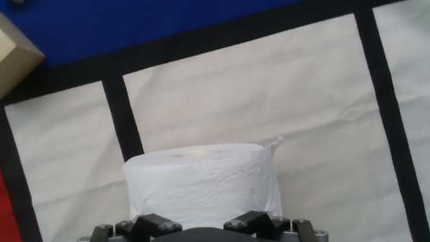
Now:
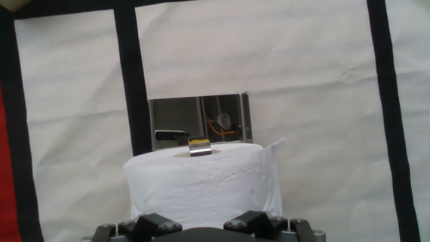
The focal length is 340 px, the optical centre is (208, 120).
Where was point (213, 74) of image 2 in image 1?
[210, 130]
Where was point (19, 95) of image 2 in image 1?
[21, 180]
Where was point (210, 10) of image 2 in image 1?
[199, 66]
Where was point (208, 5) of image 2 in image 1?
[196, 61]
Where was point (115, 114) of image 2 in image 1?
[118, 185]
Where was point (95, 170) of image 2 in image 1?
out of view
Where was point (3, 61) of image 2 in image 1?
[0, 148]
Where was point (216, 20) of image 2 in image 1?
[206, 76]
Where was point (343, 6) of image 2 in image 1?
[335, 42]
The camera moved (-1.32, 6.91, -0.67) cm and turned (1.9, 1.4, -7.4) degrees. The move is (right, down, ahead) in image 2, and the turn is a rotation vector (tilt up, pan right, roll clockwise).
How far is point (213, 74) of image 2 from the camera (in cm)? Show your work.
Same point in image 1: (210, 130)
Lens distortion: small
Without the rotation = (210, 130) rotated by (-1.9, -1.4, 7.4) degrees = (200, 141)
Shift in y = 141 - 74 = 67 px
Pixels from centre = 141 - 120 = 21 px
Depth = (focal length × move down - pixels from centre × move ahead) / shift = (340 × 6.91 - 21 × (-0.67)) / 67 = (2349.4 - (-14.07)) / 67 = 2363.47 / 67 = 35.3 cm
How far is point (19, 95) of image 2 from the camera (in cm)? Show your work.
Same point in image 1: (21, 180)
Lens distortion: small
Without the rotation = (21, 180) rotated by (-1.9, -1.4, 7.4) degrees = (2, 167)
Shift in y = 167 - 95 = 72 px
Pixels from centre = 167 - 120 = 47 px
Depth = (focal length × move down - pixels from centre × move ahead) / shift = (340 × 6.91 - 47 × (-0.67)) / 72 = (2349.4 - (-31.49)) / 72 = 2380.89 / 72 = 33.1 cm
